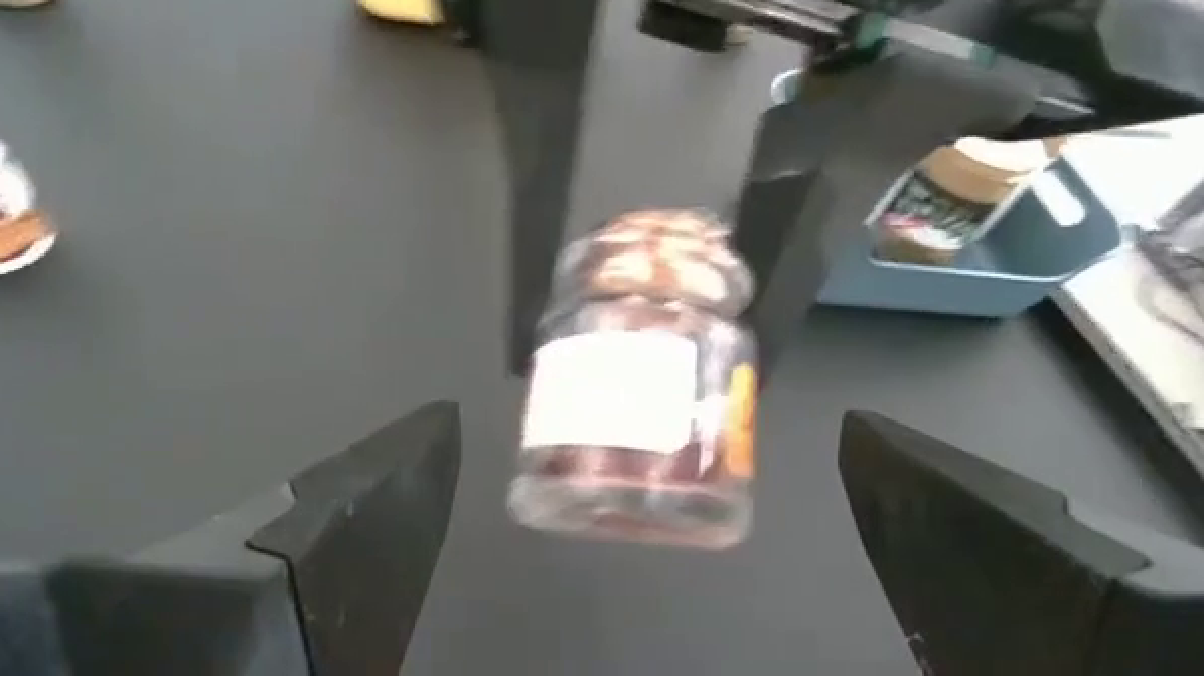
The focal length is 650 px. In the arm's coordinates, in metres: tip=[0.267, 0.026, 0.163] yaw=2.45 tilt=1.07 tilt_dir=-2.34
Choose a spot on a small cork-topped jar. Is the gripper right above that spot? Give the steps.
Small cork-topped jar: pixel (947, 202)
Where the gripper would land: (658, 426)
Error right in the image: about 0.194 m
Error up in the image: about 0.214 m
Image right, in the arm's axes = (cos(yaw), sin(yaw)) = (cos(2.45), sin(2.45)) = (-0.770, 0.638)
Image up, in the arm's axes = (-sin(yaw), cos(yaw)) = (-0.638, -0.770)
Move = error right * image right + error up * image up = 0.194 * (-0.770, 0.638) + 0.214 * (-0.638, -0.770) = (-0.286, -0.041) m
Goal = tip + move = (0.267, 0.026) + (-0.286, -0.041) = (-0.019, -0.015) m
Distance to move = sqrt((-0.286)^2 + (-0.041)^2) = 0.289 m
Lined up (within 0.02 m)? 0.289 >= 0.02, so no
